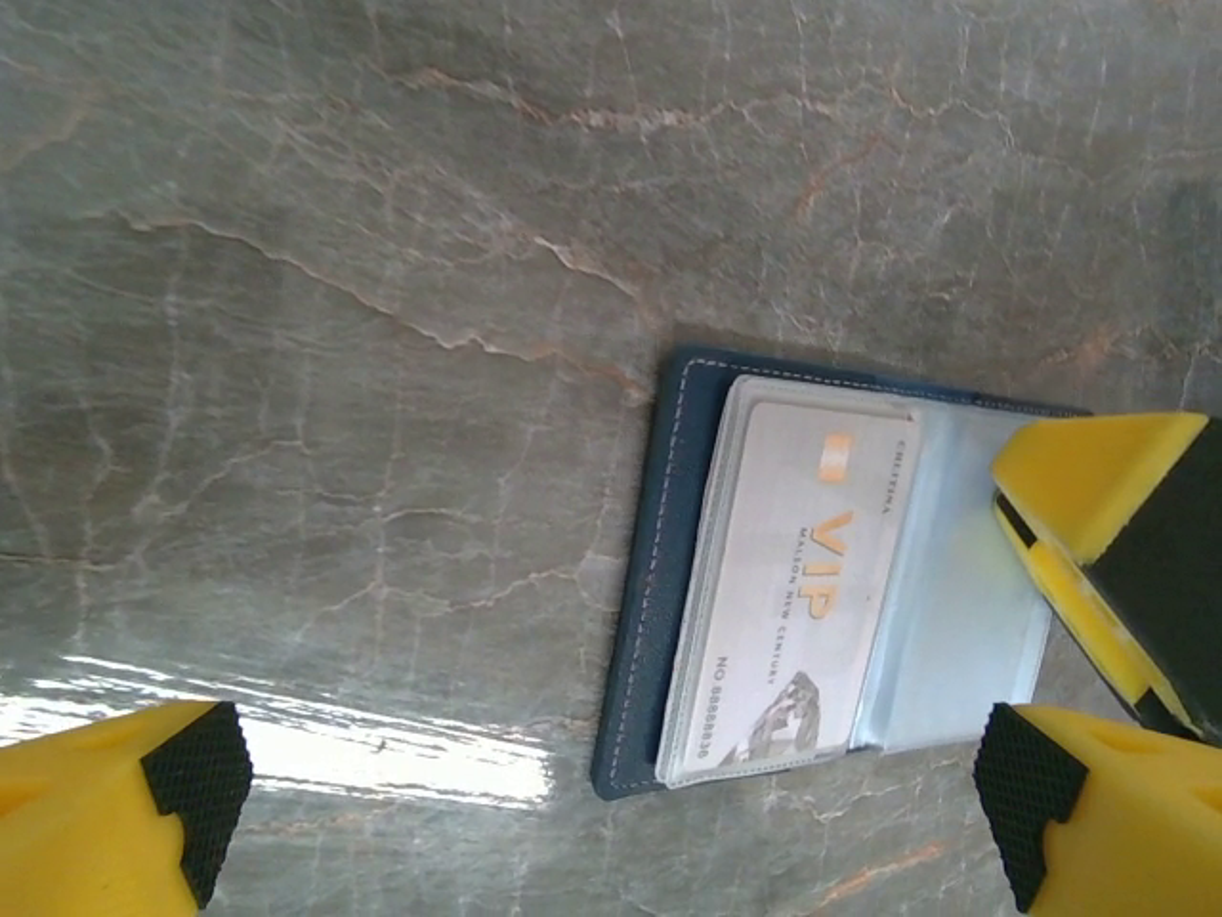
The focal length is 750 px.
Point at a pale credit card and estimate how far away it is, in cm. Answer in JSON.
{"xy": [821, 488], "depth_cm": 17.1}
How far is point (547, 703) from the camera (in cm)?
16.1
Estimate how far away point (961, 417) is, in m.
0.193
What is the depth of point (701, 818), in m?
0.191
